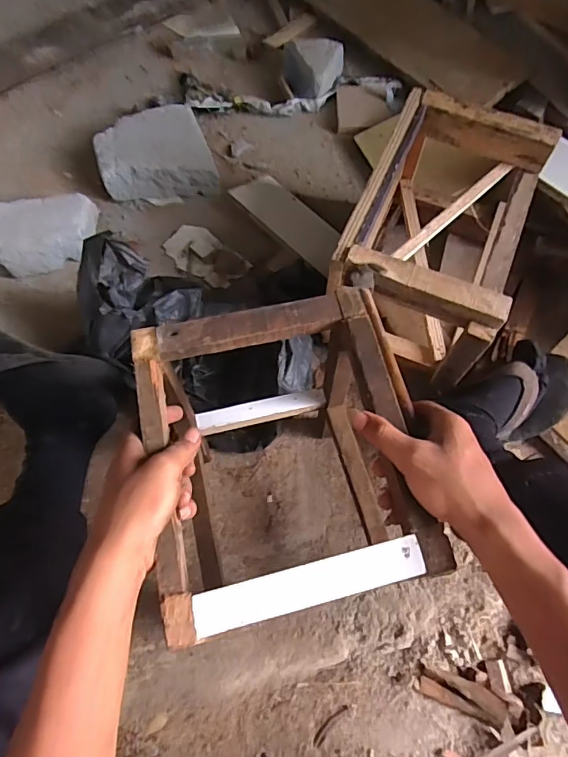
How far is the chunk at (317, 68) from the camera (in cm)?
103.8
